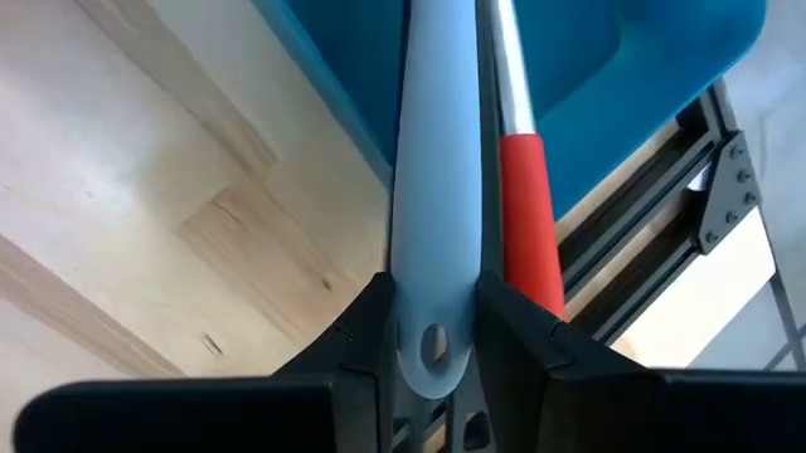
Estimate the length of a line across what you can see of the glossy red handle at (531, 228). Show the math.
Real span ~ 1.8 cm
Edges: (504, 232), (553, 225)
Apparent span = sqrt((553 - 504)**2 + (232 - 225)**2) = 49 px
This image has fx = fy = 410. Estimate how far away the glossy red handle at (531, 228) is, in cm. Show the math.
Depth = focal length * real span / apparent span = 410 * 1.8 / 49 = 15.1 cm
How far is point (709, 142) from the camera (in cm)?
26.2
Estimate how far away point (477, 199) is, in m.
0.100
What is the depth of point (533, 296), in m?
0.141
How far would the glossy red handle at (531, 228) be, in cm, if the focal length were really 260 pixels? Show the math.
Depth = focal length * real span / apparent span = 260 * 1.8 / 49 = 9.6 cm
